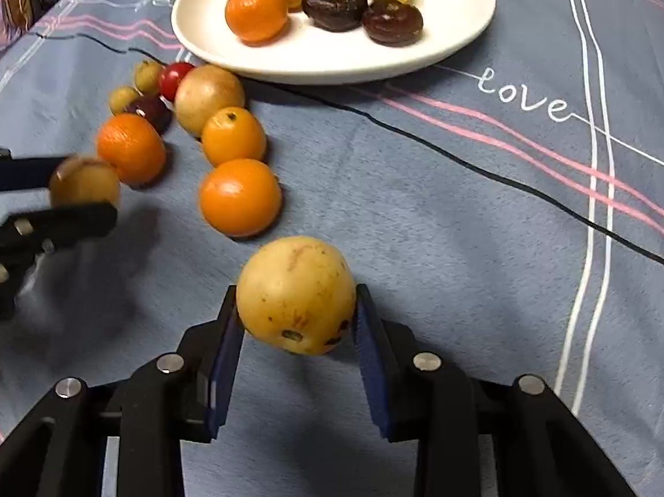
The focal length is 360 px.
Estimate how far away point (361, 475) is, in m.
0.117
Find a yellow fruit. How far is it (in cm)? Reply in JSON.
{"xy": [296, 294], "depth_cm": 9.7}
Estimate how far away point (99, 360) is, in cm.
15.8
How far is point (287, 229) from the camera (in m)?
0.178
